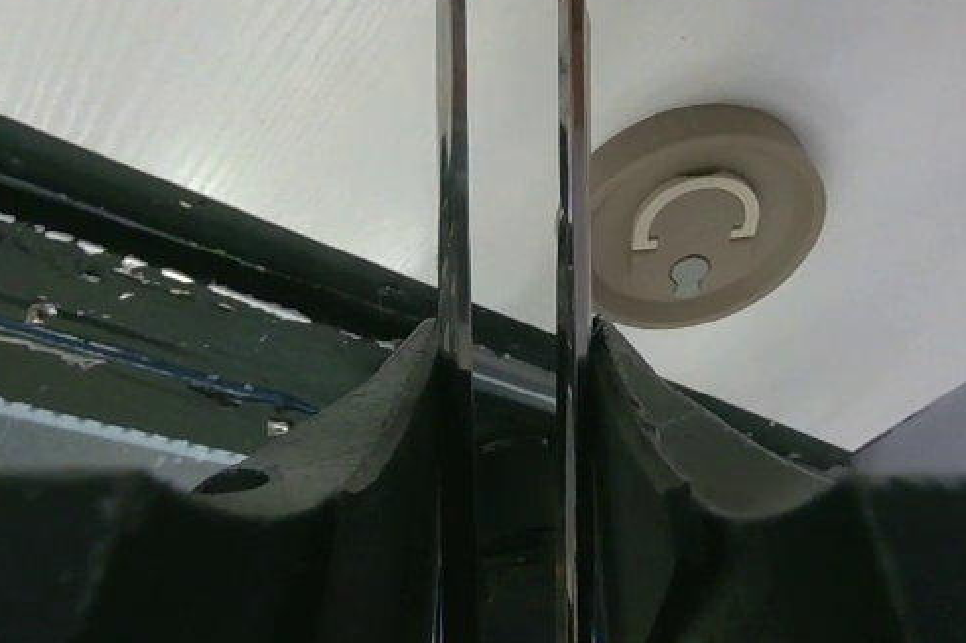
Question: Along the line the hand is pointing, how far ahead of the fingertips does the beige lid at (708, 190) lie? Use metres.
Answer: Approximately 0.133 m.

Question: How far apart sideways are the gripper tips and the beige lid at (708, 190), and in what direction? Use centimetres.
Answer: Estimate: 7.7 cm right.

